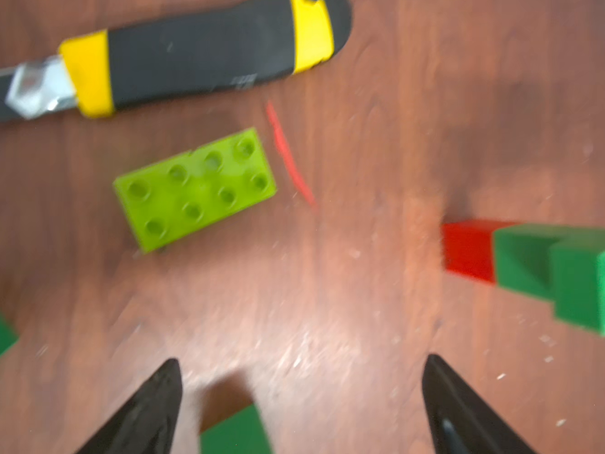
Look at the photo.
Query: Looking at this photo, what's the depth of the black-and-yellow utility knife seen at x=255, y=41? I need it in centimetres. Round it.
Result: 15 cm
Query: Distance, the lime brick seen at x=182, y=193 to the black-and-yellow utility knife seen at x=255, y=41? I need it in centimetres. Round it.
Result: 8 cm
Query: The lime brick seen at x=182, y=193, length end to end? I need it in centimetres. Round it.
Result: 6 cm
